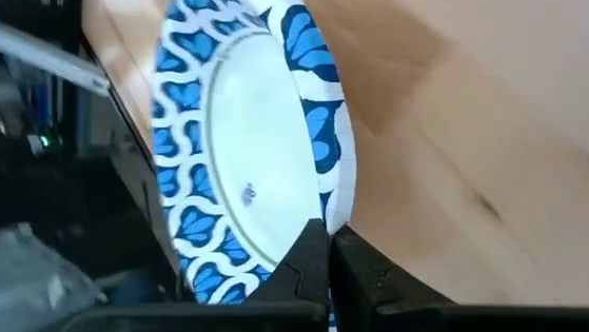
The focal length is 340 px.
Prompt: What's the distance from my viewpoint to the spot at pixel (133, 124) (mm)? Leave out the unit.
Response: 371

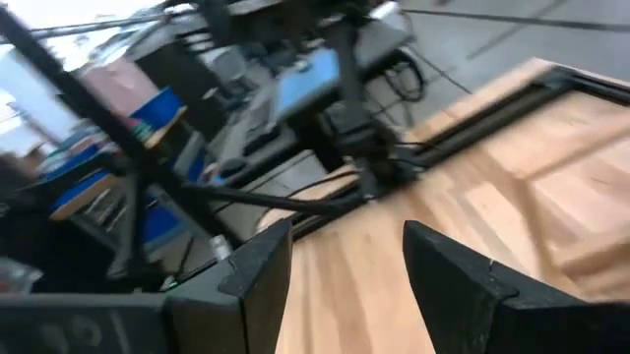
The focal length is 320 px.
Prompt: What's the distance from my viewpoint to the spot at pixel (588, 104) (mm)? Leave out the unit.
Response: 547

